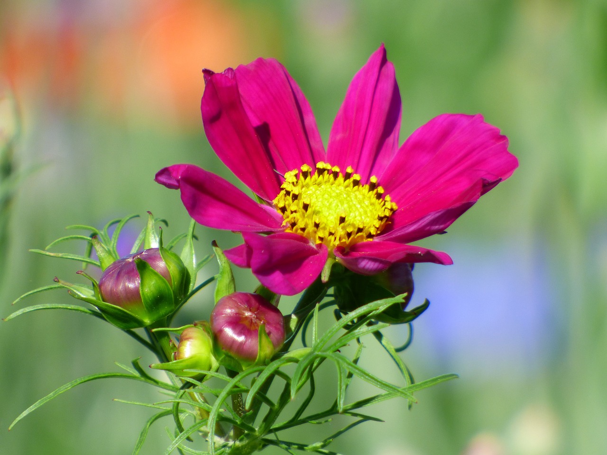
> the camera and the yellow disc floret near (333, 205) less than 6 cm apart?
No
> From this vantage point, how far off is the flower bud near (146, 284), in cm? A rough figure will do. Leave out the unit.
12
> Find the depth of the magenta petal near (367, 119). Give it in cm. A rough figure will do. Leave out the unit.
14
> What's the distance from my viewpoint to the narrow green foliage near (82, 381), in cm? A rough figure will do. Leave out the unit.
12
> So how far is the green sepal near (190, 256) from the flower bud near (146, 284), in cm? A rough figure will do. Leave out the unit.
1
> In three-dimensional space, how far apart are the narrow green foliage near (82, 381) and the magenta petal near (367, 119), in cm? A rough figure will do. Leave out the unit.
6
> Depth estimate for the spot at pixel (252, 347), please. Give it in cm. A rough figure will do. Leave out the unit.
11
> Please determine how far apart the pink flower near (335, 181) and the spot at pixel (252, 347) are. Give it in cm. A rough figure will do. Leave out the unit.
4
